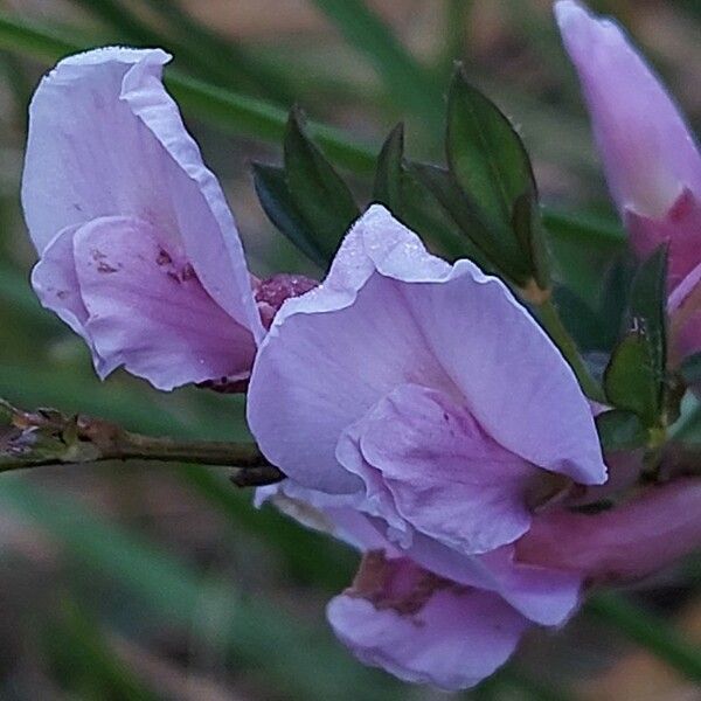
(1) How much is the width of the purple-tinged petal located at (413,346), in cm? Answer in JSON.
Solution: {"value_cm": 1.3}
